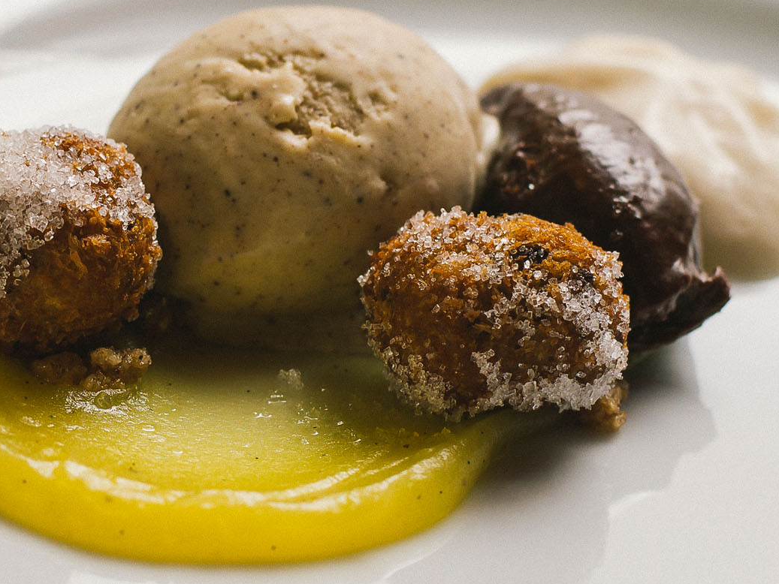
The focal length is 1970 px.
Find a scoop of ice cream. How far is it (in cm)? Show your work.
Location: (293, 164)
Edges: (167, 293), (419, 37)
Span in pixels = sqrt((419 - 167)^2 + (293 - 37)^2) = 359 px
Real span: about 4.9 cm
Depth = focal length * real span / span in pixels = 1970 * 4.9 / 359 = 26.9 cm
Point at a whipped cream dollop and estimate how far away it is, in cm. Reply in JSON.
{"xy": [708, 139], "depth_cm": 30.7}
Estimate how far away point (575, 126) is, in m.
0.275
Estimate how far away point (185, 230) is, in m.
0.265
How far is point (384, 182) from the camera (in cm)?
26.8
